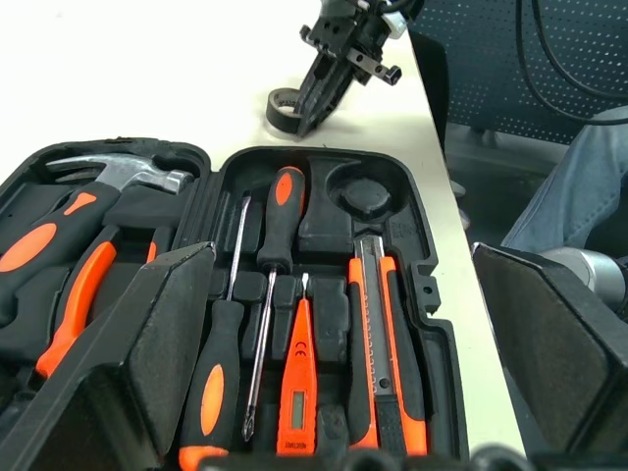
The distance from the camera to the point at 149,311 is 6.7 centimetres.
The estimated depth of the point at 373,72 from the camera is 29.0 centimetres.
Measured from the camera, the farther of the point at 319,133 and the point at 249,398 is the point at 319,133.
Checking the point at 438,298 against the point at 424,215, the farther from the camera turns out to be the point at 424,215.
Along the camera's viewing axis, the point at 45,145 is 31.4 centimetres out.
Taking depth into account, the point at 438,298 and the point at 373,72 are 17.6 centimetres apart.
